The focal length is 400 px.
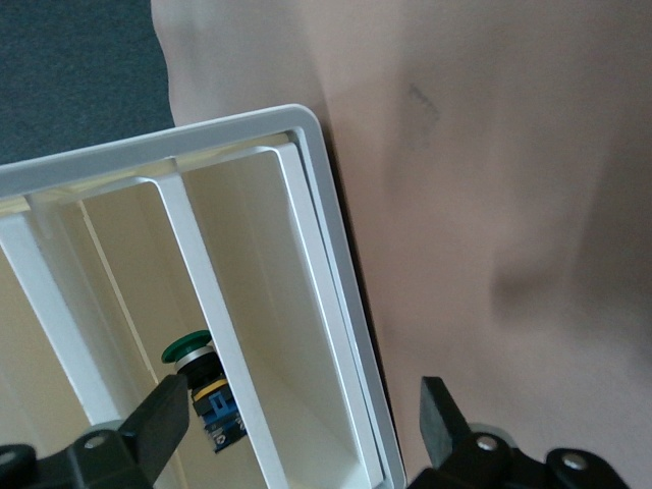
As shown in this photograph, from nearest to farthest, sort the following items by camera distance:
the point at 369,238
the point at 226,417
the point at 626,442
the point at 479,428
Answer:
the point at 626,442, the point at 479,428, the point at 369,238, the point at 226,417

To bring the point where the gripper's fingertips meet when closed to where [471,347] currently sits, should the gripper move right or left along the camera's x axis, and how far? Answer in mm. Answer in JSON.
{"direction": "right", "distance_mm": 75}

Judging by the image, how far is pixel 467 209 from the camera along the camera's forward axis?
0.512ft

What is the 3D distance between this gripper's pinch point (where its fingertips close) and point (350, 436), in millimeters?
148

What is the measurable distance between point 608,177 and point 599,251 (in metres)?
0.022

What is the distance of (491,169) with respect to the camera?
0.140m

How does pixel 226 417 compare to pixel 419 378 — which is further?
pixel 226 417

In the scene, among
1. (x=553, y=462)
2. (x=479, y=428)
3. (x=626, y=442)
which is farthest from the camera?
(x=479, y=428)

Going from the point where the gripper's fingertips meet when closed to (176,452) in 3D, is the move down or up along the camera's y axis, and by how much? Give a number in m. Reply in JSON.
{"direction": "down", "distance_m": 0.116}

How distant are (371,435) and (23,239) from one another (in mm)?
232

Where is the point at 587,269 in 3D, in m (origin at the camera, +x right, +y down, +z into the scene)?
(0.080, 0.006, 0.122)

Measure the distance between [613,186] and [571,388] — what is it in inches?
2.96

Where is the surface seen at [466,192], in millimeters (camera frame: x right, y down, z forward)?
(53, -22, 154)

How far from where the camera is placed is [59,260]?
7.29 inches

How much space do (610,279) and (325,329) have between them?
0.564ft

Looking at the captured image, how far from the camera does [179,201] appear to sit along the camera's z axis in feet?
0.647

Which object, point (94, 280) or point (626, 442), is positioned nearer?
point (626, 442)

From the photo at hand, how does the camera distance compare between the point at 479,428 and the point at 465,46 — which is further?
the point at 479,428

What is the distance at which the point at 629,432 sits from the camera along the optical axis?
127 mm

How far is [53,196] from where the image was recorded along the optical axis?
0.177 meters

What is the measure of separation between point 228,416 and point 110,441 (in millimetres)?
170

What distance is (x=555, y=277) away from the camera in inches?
5.19

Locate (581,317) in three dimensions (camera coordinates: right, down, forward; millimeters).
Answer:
(83, 22, 128)

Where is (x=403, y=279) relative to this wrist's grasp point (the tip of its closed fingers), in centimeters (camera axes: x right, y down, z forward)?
(5.0, -4.6, 4.6)

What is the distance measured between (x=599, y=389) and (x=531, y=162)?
7.9 cm

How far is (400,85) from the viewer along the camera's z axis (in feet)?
0.543

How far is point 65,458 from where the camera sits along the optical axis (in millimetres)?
102
